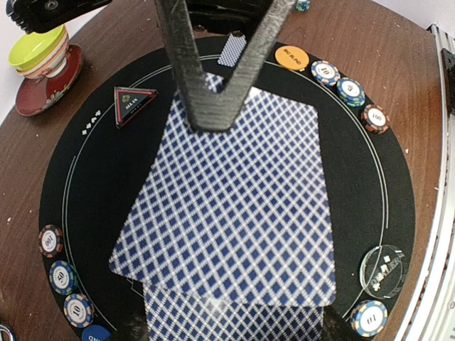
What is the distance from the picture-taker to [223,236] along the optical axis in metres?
0.066

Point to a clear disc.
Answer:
(382,270)

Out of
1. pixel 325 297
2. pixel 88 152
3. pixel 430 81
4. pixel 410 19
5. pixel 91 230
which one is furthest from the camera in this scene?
pixel 410 19

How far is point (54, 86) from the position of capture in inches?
12.17

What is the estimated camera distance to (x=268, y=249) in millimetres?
65

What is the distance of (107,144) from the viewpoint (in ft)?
0.890

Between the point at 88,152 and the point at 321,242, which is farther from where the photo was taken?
the point at 88,152

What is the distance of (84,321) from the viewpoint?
0.195m

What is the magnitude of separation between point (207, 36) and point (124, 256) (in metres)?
0.361

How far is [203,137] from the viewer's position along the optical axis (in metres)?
0.087

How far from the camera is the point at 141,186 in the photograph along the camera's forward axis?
25.4 cm

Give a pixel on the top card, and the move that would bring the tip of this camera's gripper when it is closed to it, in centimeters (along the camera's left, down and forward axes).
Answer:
(234, 213), offset (0.1, -4.2, -2.4)

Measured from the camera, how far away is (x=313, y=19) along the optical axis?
34.4cm

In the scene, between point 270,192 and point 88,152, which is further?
point 88,152

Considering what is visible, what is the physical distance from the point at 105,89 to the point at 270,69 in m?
0.239

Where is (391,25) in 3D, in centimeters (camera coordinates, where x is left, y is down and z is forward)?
(-32.8, -31.4, 35.1)

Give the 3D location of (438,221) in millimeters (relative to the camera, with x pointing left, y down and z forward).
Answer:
(-268, 57, 229)

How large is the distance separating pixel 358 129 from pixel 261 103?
226mm

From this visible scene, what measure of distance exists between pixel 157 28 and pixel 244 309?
430mm
